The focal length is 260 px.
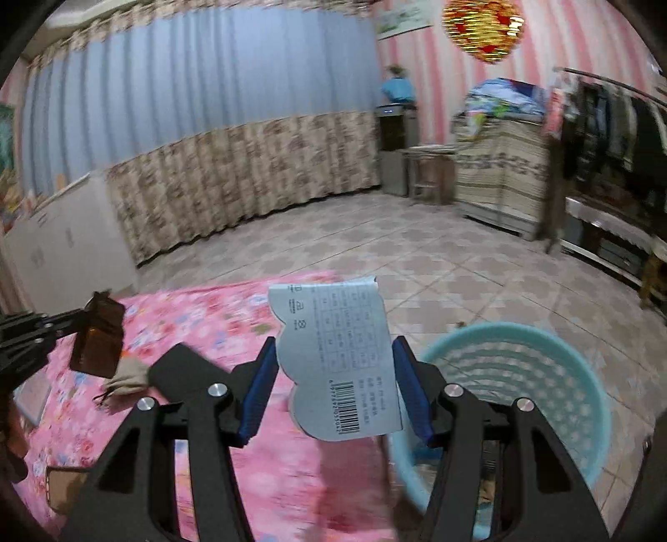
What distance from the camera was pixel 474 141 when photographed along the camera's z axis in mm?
1540

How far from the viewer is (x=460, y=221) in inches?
74.16

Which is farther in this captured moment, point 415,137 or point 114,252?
point 415,137

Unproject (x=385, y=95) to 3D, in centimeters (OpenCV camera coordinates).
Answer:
(56.2, -196.2, 229.2)

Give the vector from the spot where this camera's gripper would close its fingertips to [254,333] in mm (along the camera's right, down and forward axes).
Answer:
(-112, 47, 209)

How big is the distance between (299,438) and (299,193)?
2575mm

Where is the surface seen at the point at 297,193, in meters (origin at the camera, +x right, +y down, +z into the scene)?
(-0.380, -0.832, 2.554)

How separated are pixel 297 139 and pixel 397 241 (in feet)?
4.95

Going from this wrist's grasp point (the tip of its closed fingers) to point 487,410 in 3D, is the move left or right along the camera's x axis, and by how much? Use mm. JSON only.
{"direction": "right", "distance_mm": 47}

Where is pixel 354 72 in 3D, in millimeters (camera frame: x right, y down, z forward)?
(221, -2235, 2202)

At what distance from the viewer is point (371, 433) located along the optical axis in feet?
0.34

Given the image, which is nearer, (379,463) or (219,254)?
(379,463)

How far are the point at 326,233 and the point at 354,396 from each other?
6.056 ft

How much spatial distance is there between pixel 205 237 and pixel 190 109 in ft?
4.00

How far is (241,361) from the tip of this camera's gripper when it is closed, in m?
0.22

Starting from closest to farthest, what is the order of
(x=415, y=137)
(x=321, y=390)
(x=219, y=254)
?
(x=321, y=390) < (x=219, y=254) < (x=415, y=137)

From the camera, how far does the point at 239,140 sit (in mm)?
1990

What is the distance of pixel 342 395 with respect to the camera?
0.351ft

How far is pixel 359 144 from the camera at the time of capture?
2610 millimetres

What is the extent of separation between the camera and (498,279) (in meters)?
1.16

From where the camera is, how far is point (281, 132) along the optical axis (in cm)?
217.8

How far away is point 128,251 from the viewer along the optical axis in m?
1.56

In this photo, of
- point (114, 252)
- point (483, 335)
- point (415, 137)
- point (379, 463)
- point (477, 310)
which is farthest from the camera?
point (415, 137)

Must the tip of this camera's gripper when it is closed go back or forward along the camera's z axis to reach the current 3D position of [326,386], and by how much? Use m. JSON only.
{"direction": "back", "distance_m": 0.020}

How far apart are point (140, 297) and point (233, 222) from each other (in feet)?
6.53

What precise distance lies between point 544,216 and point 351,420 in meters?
2.11

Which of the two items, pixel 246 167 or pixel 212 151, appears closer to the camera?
pixel 212 151
